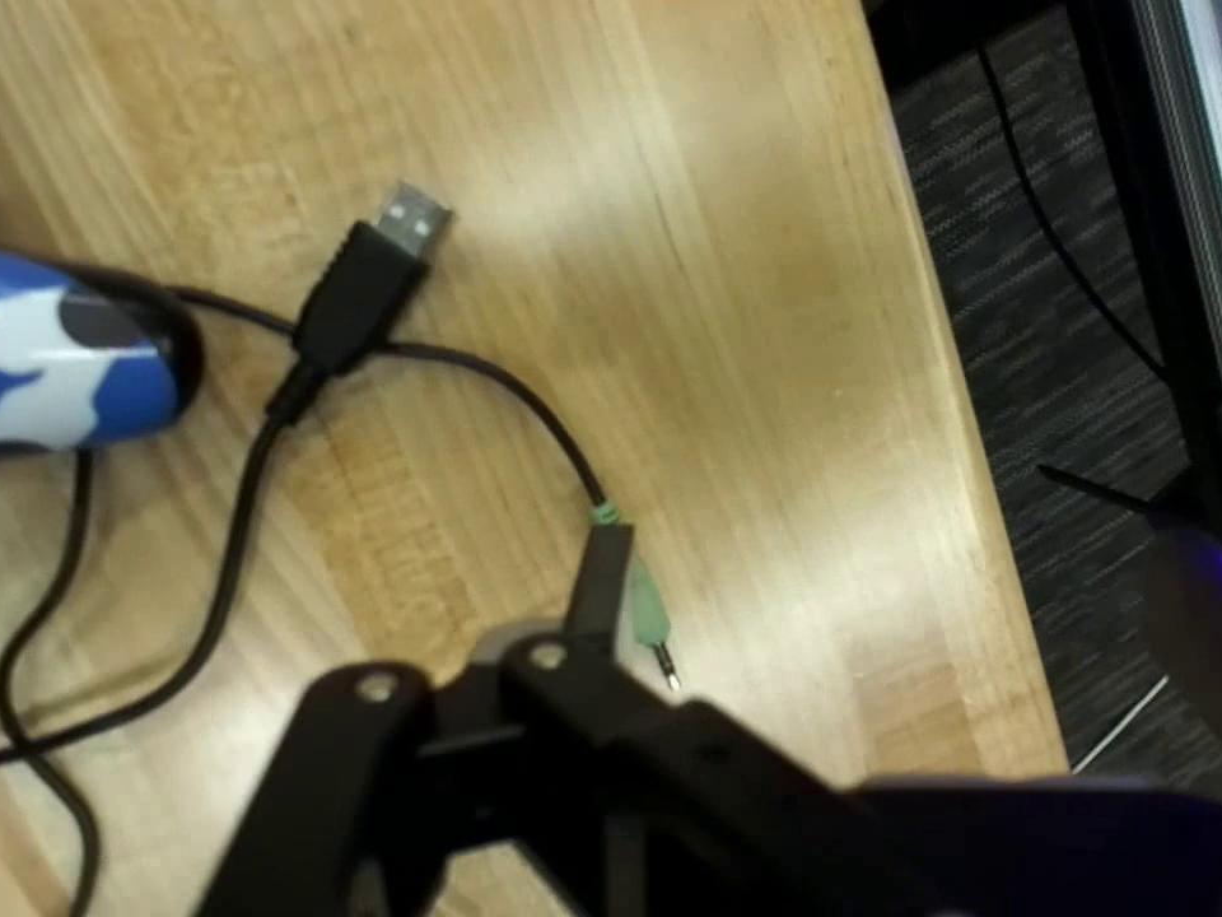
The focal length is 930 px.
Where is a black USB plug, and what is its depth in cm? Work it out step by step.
Location: (360, 294)
Endpoints: (280, 422), (425, 195)
Span in pixels = sqrt((425 - 280)^2 + (422 - 195)^2) = 269 px
Actual span ≈ 5.6 cm
Distance = focal length * actual span / span in pixels = 930 * 5.6 / 269 = 19.4 cm
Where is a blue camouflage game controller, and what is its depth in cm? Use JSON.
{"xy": [50, 358], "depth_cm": 15.9}
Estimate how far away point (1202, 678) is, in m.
0.141
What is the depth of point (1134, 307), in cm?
131.0
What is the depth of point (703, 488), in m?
0.226
